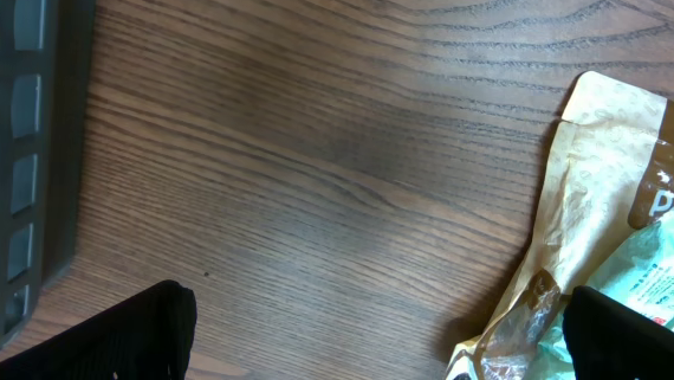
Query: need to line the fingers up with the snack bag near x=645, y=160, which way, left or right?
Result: Right.
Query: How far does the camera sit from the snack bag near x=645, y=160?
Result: 7.4 in.
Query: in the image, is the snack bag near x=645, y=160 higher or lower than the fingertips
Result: Higher.
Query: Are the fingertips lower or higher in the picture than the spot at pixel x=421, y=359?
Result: Higher.
